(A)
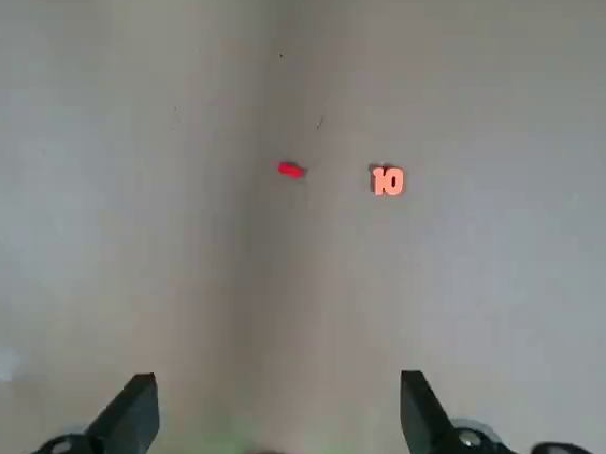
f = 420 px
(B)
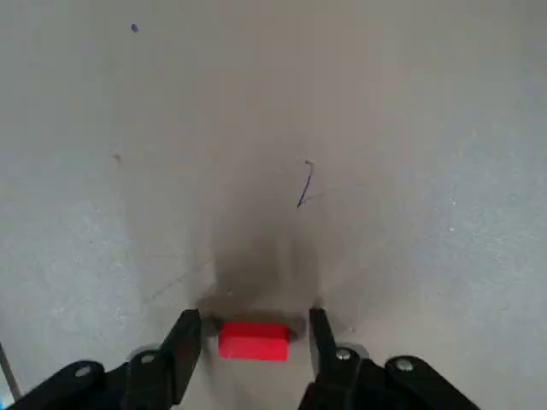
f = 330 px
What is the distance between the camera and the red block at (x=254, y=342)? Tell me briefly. About 149 mm from the camera.
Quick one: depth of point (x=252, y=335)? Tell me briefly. Maybe 150 mm.
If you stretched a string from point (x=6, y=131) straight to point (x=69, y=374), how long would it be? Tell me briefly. About 115 mm apart.
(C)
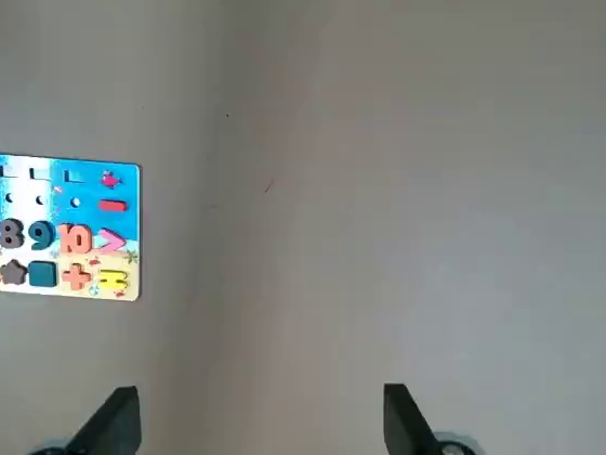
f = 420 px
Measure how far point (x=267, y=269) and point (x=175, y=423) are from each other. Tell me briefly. About 266 mm, straight-line.
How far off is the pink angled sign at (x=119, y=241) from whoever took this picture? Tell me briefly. Maybe 531 mm.
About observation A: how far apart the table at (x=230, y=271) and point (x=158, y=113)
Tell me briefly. Close to 240 mm.
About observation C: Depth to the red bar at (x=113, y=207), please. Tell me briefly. Approximately 524 mm.
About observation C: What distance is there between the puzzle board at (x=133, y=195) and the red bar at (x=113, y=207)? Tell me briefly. 31 mm
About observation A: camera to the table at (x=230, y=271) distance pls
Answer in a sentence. Its depth is about 613 mm.
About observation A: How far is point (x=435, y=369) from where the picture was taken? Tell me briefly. 644 mm or so.
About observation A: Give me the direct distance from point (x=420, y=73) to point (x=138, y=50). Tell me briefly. Looks like 365 mm.
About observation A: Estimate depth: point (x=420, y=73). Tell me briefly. Approximately 530 mm.
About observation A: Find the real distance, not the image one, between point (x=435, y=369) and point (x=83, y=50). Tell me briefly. Best guess: 676 mm.
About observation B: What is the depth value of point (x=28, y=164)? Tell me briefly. Depth: 150 mm.
